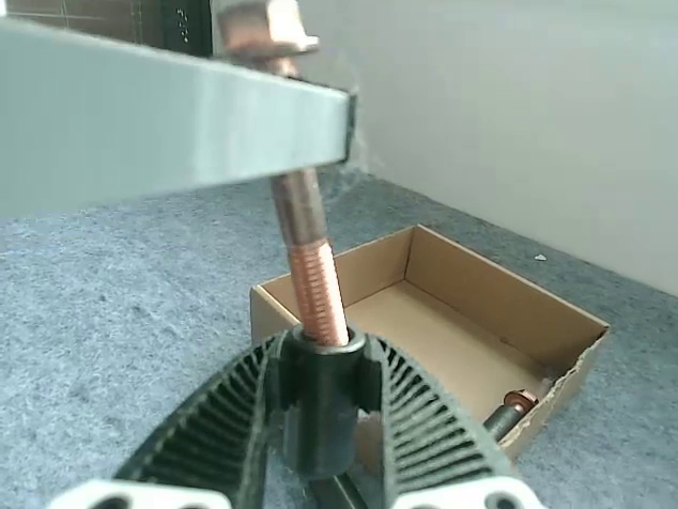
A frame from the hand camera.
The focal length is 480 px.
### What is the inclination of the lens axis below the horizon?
31 degrees

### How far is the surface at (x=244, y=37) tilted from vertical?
25 degrees

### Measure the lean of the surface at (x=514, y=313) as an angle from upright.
2 degrees

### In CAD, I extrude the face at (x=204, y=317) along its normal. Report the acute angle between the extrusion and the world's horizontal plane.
90 degrees

